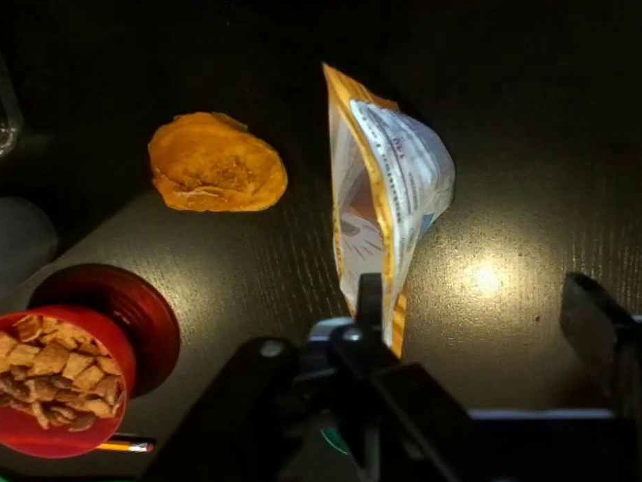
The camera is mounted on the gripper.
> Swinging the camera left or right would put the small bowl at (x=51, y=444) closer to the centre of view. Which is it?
left
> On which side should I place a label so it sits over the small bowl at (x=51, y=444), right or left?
left
